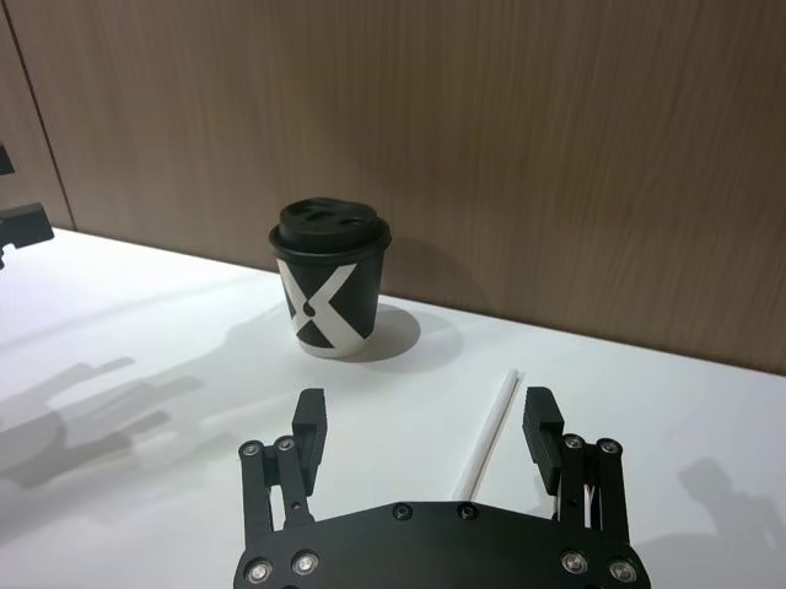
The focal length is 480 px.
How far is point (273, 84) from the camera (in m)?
0.42
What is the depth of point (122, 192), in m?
0.56
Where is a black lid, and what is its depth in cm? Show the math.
Position in the image: (315, 226)
Opposite edges: (278, 225), (386, 225)
Span in pixels = 386 - 278 = 108 px
True span ≈ 7.8 cm
Distance from the camera = focal length * true span / span in pixels = 480 * 7.8 / 108 = 34.7 cm
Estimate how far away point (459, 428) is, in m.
0.32
